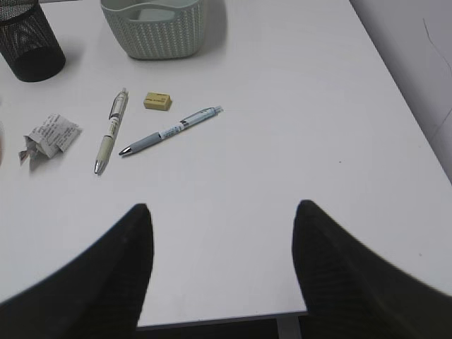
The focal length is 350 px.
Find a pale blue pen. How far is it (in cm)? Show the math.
Location: (201, 116)
Edges: (120, 155), (220, 107)
Apparent size = √((220 - 120)² + (155 - 107)²) = 111 px
Physical size ≈ 14.3 cm
Distance = focal length × physical size / apparent size = 350 × 14.3 / 111 = 45.1 cm
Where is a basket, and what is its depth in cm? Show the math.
Location: (156, 30)
Edges: (111, 29), (204, 29)
Apparent size = 204 - 111 = 93 px
Physical size ≈ 13.1 cm
Distance = focal length × physical size / apparent size = 350 × 13.1 / 93 = 49.3 cm
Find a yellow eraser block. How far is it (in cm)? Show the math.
Location: (156, 100)
Edges: (145, 99), (171, 103)
Apparent size = √((171 - 145)² + (103 - 99)²) = 26 px
Physical size ≈ 3.5 cm
Distance = focal length × physical size / apparent size = 350 × 3.5 / 26 = 47.1 cm
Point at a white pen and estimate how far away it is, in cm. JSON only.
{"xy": [115, 118], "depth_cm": 45.2}
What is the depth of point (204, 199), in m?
0.380
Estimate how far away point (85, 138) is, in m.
0.443
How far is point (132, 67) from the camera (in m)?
0.527
